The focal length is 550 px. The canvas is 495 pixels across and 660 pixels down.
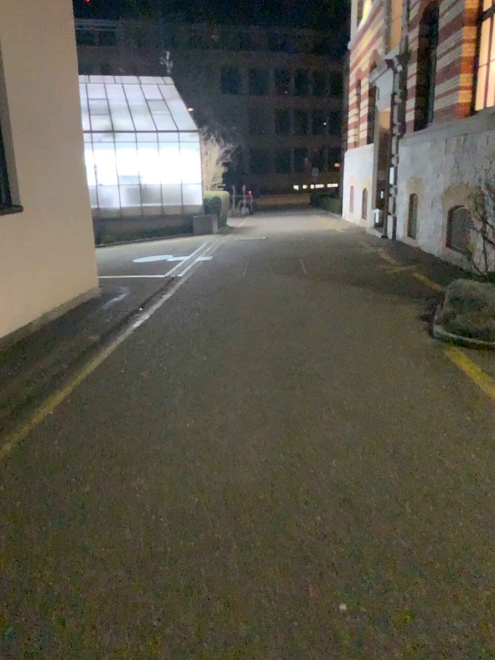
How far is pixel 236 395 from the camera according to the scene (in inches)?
163

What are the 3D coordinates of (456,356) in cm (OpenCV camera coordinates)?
(178, 22, 470)

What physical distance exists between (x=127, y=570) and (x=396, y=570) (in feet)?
3.57

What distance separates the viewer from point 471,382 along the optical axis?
4.15 metres

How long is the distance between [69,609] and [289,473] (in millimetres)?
1299

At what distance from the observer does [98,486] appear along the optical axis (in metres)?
2.94

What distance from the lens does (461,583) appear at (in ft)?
6.95

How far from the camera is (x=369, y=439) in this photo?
3.33 meters

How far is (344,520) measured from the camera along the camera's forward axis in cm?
255

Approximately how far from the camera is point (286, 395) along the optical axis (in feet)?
13.5

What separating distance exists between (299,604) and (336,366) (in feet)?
9.01

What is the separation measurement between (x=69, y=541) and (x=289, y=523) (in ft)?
3.25

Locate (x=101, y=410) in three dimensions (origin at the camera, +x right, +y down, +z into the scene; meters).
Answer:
(-1.05, 0.58, 3.97)

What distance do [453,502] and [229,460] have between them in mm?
1204

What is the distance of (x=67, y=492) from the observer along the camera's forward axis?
2.90 m

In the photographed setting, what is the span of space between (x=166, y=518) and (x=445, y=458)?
156 cm

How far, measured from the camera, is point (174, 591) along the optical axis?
2.15m

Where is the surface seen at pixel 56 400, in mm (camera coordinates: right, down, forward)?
(-1450, 538, 4199)
